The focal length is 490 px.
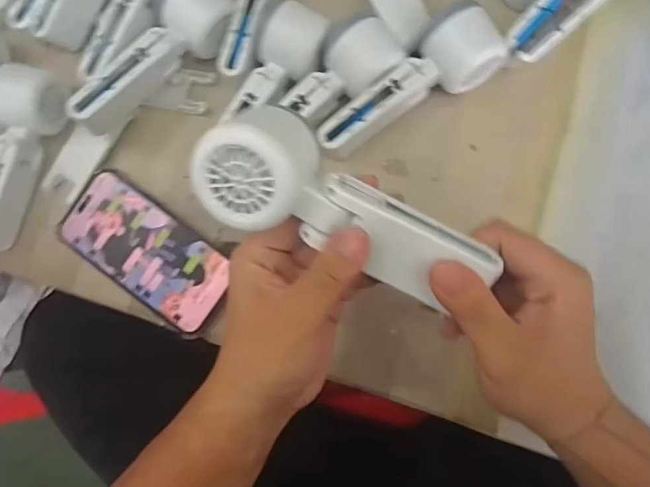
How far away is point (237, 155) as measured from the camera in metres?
0.238

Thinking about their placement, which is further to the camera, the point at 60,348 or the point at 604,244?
the point at 60,348

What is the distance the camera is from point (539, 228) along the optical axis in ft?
1.372

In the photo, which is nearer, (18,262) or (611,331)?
(611,331)

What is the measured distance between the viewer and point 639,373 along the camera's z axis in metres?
0.396

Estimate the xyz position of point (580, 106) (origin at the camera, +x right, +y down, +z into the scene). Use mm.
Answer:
(216, -116, 417)

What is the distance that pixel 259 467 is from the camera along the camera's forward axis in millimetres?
320

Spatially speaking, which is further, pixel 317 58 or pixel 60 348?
pixel 60 348

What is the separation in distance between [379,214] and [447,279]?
48 millimetres

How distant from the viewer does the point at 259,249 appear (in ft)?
0.928

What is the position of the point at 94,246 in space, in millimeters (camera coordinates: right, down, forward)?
(-205, 2, 435)

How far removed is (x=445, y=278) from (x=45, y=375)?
0.443 m

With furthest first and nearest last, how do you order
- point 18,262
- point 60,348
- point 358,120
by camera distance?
point 60,348 → point 18,262 → point 358,120

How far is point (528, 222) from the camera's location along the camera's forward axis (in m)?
0.420

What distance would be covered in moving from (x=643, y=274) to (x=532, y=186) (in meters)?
0.109

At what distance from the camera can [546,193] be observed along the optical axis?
0.419 metres

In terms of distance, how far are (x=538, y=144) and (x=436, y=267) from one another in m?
0.229

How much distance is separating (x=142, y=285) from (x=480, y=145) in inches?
12.50

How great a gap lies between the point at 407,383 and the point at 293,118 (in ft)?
0.855

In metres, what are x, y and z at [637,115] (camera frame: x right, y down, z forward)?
(0.261, -0.107, 0.412)

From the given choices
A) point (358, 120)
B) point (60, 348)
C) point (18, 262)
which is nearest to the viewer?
point (358, 120)

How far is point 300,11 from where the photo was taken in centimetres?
39.1

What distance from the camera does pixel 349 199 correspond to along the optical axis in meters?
0.249
